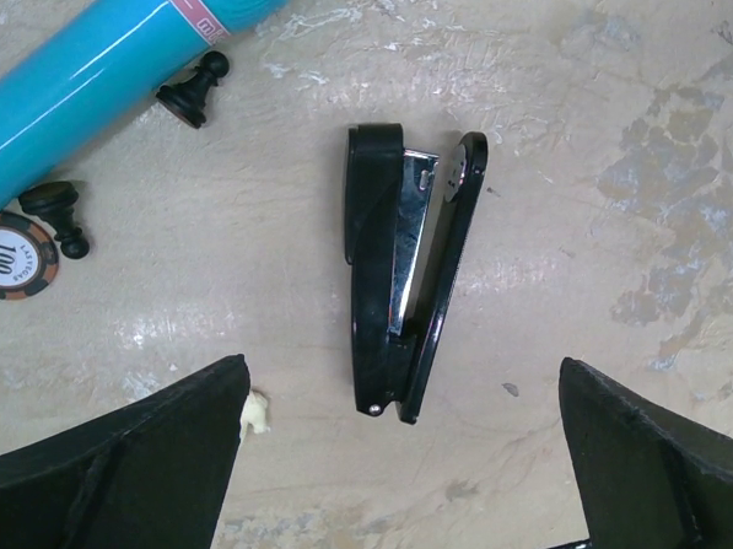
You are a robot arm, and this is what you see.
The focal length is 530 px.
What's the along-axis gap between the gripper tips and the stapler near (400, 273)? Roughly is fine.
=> Looks like 10 centimetres.
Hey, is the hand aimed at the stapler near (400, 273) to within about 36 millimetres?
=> No.
